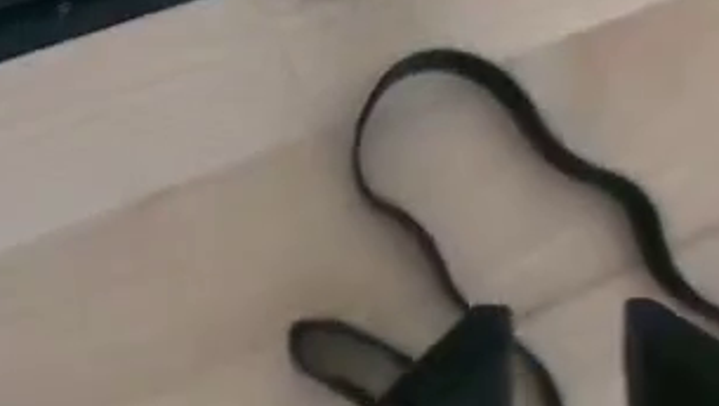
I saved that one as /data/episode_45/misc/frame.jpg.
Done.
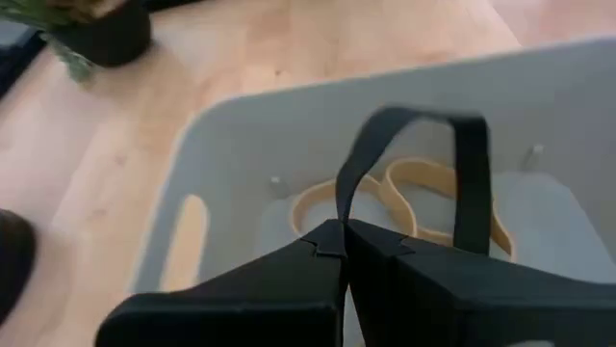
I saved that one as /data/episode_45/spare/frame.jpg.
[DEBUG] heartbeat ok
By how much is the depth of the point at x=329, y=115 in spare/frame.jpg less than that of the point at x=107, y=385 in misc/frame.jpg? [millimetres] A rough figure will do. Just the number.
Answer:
54
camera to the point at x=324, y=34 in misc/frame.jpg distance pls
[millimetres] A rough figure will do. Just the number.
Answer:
214
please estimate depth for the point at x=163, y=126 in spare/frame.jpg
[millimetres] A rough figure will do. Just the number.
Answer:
272
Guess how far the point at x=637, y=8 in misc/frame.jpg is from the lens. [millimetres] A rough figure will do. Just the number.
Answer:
218
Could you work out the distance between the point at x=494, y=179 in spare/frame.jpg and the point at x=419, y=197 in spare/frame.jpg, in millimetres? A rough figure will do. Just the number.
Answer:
44
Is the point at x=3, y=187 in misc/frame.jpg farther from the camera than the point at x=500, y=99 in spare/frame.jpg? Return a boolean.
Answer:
True
